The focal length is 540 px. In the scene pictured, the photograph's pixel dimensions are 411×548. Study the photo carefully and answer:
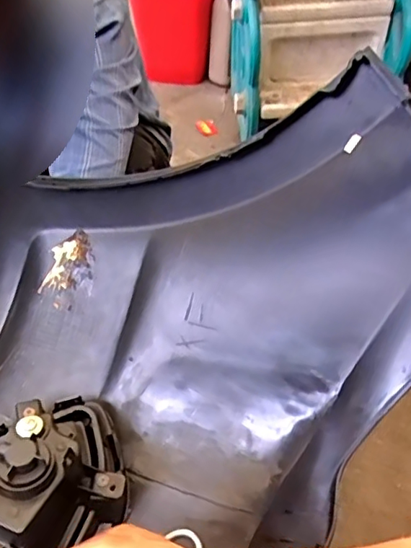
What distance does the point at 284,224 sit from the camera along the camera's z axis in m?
0.53

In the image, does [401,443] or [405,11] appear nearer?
[401,443]

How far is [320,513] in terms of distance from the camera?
1.468 feet

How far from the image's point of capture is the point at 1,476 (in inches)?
15.91

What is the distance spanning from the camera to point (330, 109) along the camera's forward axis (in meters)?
0.48

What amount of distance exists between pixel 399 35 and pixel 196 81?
711mm

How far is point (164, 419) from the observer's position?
1.771 feet

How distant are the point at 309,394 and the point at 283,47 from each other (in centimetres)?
119.3

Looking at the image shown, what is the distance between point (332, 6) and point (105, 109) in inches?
35.68

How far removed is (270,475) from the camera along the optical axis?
493 millimetres

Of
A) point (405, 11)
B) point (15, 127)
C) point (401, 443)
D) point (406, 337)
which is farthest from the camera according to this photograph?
point (405, 11)

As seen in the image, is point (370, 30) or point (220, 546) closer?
point (220, 546)

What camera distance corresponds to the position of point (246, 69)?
55.44 inches

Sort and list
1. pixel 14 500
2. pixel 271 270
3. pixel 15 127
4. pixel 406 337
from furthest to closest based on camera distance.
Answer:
pixel 15 127 → pixel 271 270 → pixel 406 337 → pixel 14 500

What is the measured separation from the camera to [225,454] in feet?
1.70

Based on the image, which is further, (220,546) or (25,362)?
(25,362)

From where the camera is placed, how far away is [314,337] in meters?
0.50

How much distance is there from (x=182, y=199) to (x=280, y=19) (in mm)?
1037

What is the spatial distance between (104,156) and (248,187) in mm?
284

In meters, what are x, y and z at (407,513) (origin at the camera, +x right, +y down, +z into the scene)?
(0.303, 0.359, 0.804)

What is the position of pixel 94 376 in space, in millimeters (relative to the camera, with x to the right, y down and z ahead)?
(-118, 109, 565)

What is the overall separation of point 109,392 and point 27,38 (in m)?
0.49

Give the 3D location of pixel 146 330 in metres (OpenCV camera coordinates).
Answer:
(-0.061, 0.059, 0.555)
